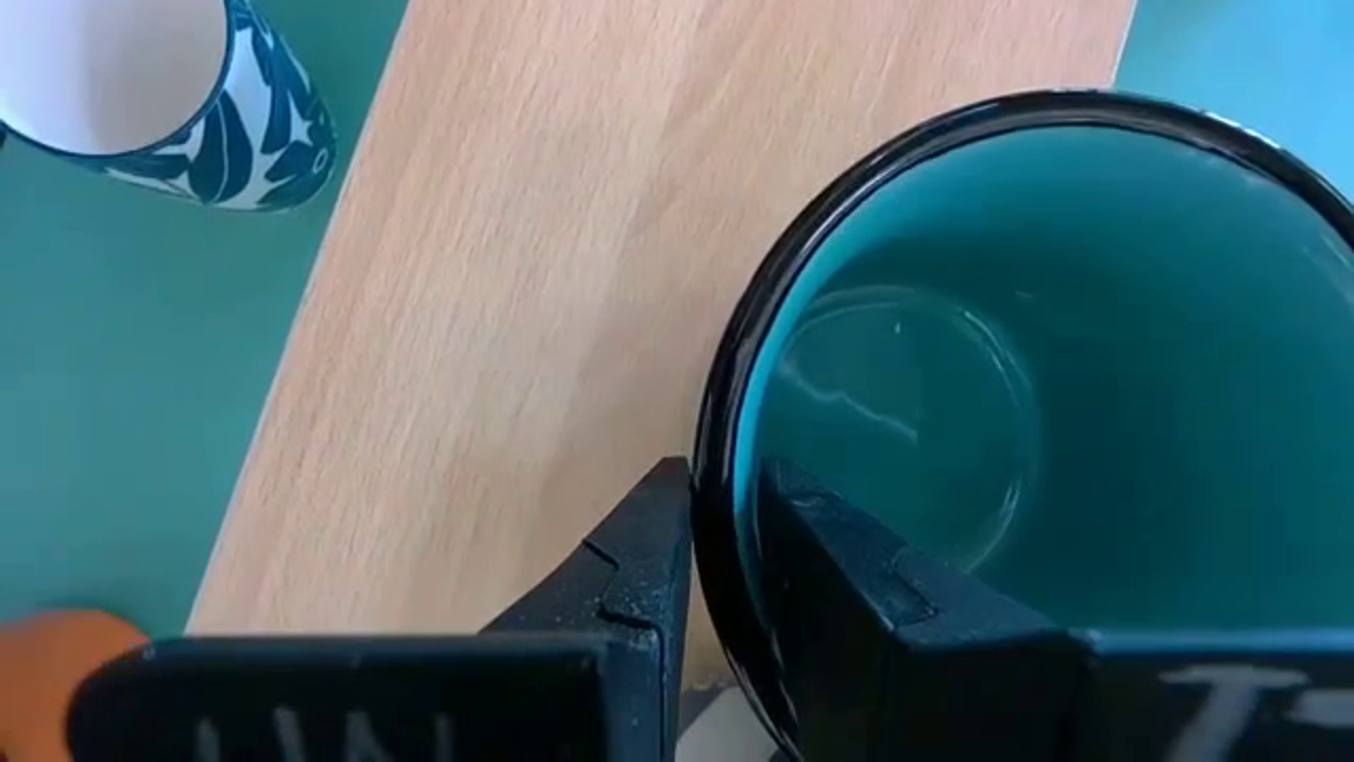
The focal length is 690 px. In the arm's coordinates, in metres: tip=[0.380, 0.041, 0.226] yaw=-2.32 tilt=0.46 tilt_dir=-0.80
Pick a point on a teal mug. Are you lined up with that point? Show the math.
Teal mug: at (1037, 348)
Where the gripper would land: (738, 496)
Offset right in the image ~ 0.073 m
Offset up in the image ~ 0.030 m
Image right, in the arm's axes = (cos(yaw), sin(yaw)) = (cos(-2.32), sin(-2.32)) = (-0.681, -0.732)
Image up, in the arm's axes = (-sin(yaw), cos(yaw)) = (0.732, -0.681)
Move = offset right * image right + offset up * image up = 0.073 * (-0.681, -0.732) + 0.030 * (0.732, -0.681) = (-0.028, -0.074) m
New position = tip + move = (0.380, 0.041) + (-0.028, -0.074) = (0.352, -0.033) m
Distance to move = sqrt((-0.028)**2 + (-0.074)**2) = 0.079 m
Lined up (within 0.02 m)? 0.079 >= 0.02, so no
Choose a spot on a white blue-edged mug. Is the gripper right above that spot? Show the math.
White blue-edged mug: at (157, 87)
Where the gripper would land: (738, 496)
Offset right in the image ~ -0.175 m
Offset up in the image ~ 0.124 m
Image right, in the arm's axes = (cos(yaw), sin(yaw)) = (cos(-2.32), sin(-2.32)) = (-0.681, -0.732)
Image up, in the arm's axes = (-sin(yaw), cos(yaw)) = (0.732, -0.681)
Move = offset right * image right + offset up * image up = -0.175 * (-0.681, -0.732) + 0.124 * (0.732, -0.681) = (0.210, 0.044) m
New position = tip + move = (0.380, 0.041) + (0.210, 0.044) = (0.590, 0.085) m
Distance to move = sqrt(0.210**2 + 0.044**2) = 0.215 m
Lined up (within 0.02 m)? 0.215 >= 0.02, so no
